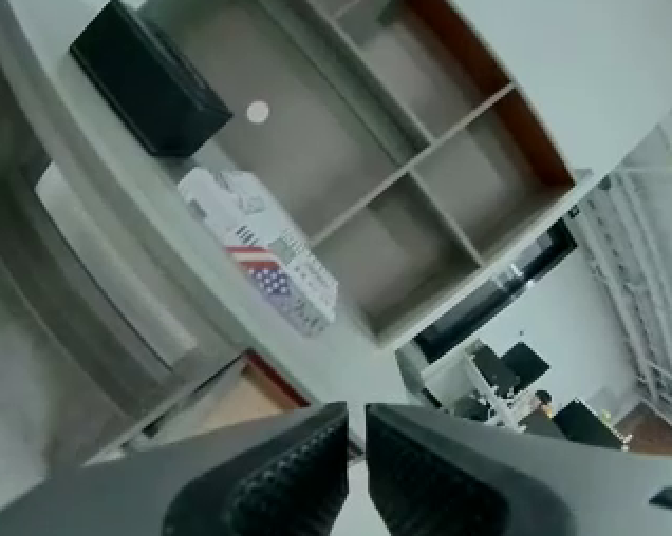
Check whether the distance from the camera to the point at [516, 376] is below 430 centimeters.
Yep
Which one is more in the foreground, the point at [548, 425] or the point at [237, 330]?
The point at [237, 330]
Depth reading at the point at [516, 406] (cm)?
About 262.7 centimeters
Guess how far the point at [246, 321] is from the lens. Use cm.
About 30.4 centimeters
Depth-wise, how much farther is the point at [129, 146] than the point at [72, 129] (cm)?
About 6.7 centimeters
